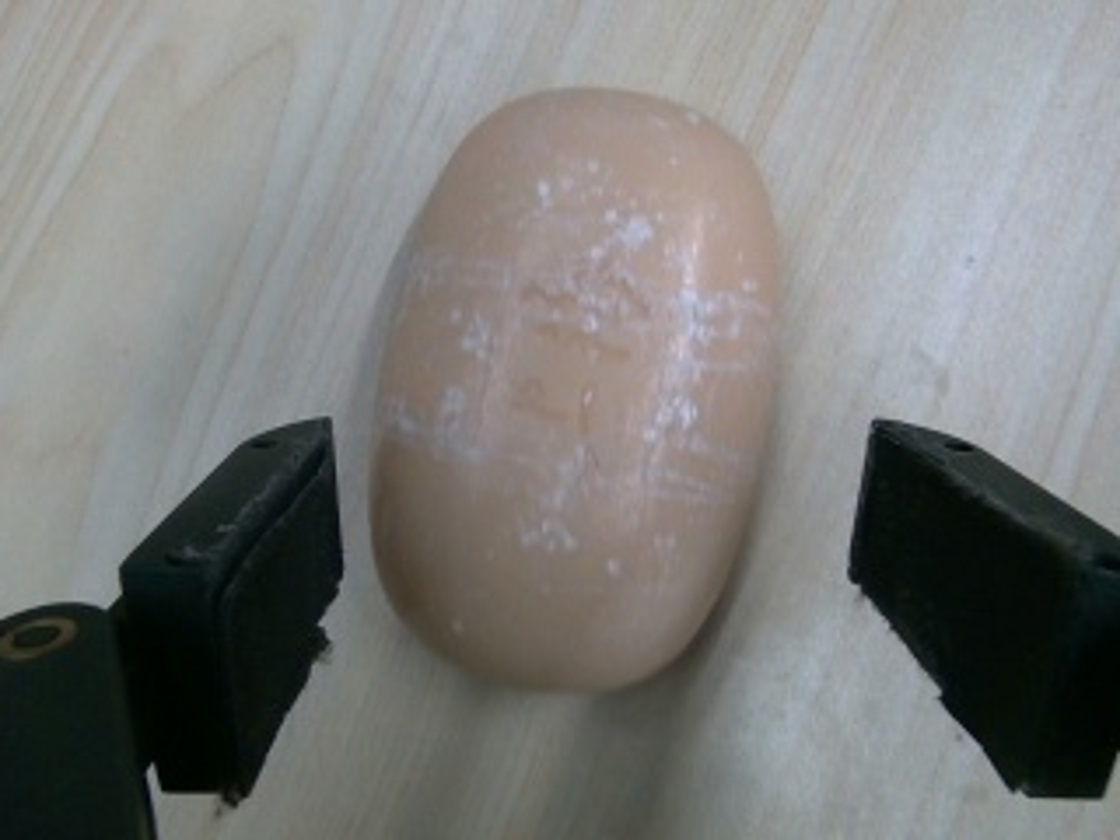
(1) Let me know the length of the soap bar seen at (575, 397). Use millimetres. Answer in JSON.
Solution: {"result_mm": 87}
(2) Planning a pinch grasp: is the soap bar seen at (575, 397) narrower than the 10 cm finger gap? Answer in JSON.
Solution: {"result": true}
